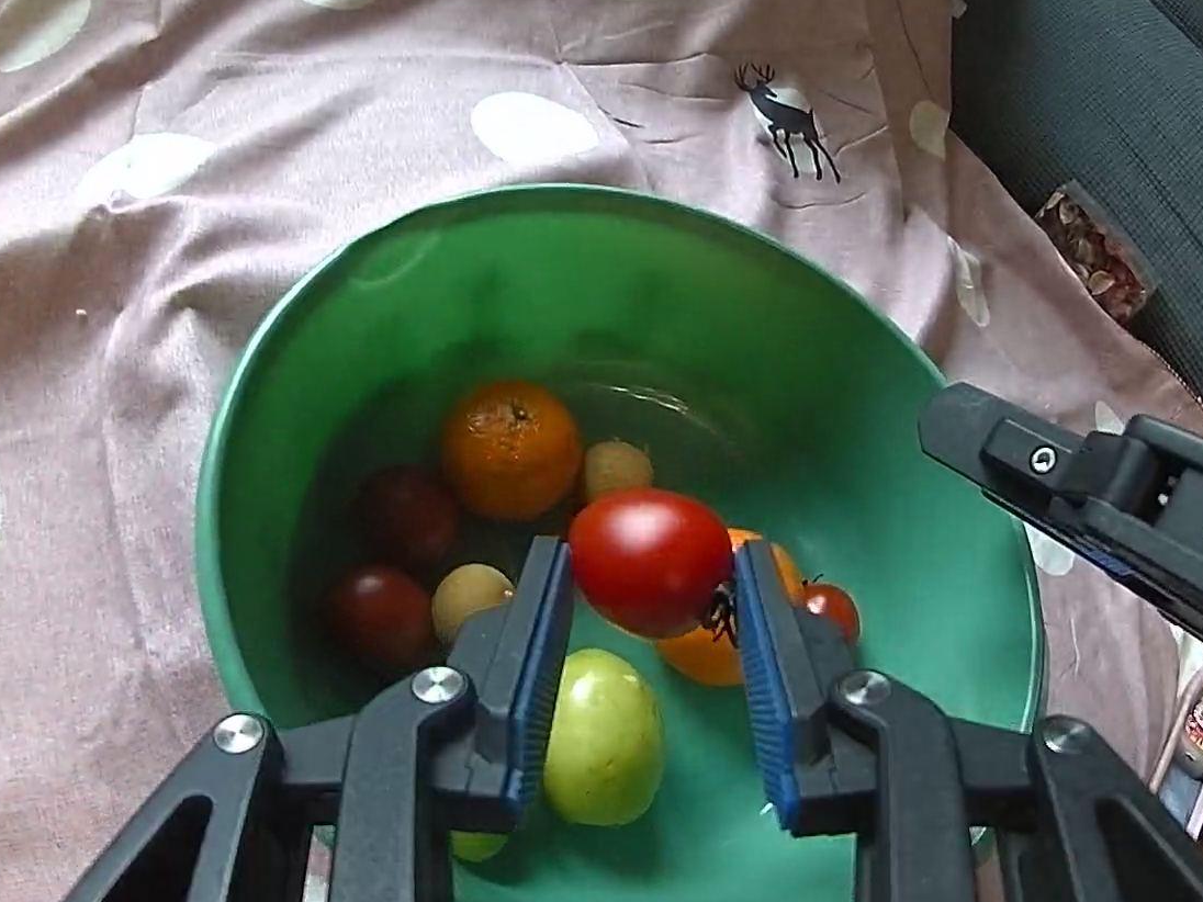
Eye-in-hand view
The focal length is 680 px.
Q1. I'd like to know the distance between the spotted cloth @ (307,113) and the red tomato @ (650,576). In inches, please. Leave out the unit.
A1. 11.1

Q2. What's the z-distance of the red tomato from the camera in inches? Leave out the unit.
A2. 4.5

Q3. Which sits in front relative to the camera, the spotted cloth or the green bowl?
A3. green bowl

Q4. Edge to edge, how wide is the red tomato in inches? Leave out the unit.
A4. 1.2

